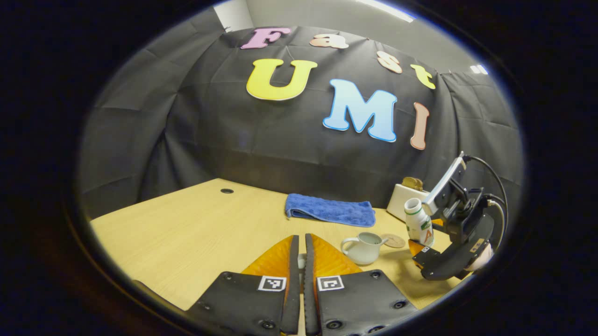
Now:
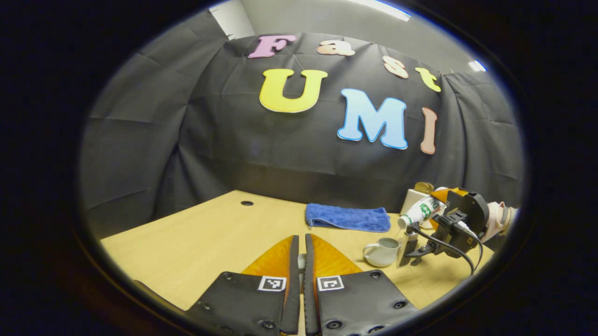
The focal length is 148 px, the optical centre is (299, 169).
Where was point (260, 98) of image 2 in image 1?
[247, 86]
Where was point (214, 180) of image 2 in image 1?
[197, 168]
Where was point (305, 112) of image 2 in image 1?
[291, 101]
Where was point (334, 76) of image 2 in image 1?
[325, 67]
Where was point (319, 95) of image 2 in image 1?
[307, 84]
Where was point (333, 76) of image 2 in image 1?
[323, 67]
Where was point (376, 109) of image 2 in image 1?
[365, 100]
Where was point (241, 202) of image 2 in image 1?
[221, 190]
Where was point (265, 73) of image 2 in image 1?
[255, 62]
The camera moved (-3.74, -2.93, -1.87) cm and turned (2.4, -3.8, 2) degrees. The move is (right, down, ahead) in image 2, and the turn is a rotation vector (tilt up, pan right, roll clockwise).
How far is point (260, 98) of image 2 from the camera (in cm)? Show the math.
Same point in image 1: (247, 86)
Lens distortion: too large to triangulate
Estimated depth ≈ 66.6 cm
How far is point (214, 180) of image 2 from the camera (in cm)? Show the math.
Same point in image 1: (197, 168)
Lens distortion: too large to triangulate
Estimated depth ≈ 74.3 cm
